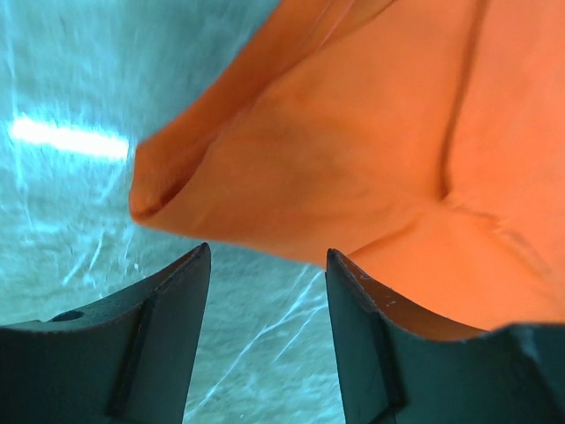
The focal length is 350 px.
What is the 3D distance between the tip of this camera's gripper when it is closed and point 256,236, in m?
0.037

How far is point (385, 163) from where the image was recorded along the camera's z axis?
198mm

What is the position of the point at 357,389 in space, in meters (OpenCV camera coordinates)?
(0.020, 0.046, 0.090)

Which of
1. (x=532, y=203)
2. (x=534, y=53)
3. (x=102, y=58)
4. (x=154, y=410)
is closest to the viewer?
(x=154, y=410)

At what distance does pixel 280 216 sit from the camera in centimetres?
18.5

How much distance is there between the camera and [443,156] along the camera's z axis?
0.698ft

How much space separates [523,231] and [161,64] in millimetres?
296

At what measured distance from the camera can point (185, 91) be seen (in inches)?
6.30

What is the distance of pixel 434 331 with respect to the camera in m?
0.064

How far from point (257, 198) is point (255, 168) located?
0.016 meters

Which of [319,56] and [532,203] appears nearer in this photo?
[319,56]

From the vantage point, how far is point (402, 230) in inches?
8.88

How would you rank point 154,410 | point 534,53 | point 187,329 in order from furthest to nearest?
point 534,53 → point 187,329 → point 154,410

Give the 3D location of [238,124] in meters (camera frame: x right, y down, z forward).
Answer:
(-0.019, -0.041, 0.157)

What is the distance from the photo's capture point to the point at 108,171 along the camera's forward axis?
168 mm

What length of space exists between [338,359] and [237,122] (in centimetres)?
10.7

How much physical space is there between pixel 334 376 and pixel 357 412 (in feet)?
0.775

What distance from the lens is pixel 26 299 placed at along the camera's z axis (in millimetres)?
188

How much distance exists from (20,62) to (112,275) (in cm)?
11.2

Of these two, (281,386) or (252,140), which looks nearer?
(252,140)

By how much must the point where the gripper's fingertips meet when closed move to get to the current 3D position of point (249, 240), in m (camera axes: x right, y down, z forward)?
(-0.011, -0.003, 0.037)

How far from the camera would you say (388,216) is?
210mm

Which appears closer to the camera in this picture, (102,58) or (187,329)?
(187,329)

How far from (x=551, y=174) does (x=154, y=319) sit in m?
0.296

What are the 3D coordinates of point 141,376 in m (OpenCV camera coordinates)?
(-0.032, 0.038, 0.080)

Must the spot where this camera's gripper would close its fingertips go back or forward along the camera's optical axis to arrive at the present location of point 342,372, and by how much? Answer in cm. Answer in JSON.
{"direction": "back", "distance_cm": 3.6}

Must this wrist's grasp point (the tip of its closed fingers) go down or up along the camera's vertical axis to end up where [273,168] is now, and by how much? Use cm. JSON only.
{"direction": "up", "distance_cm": 4.0}
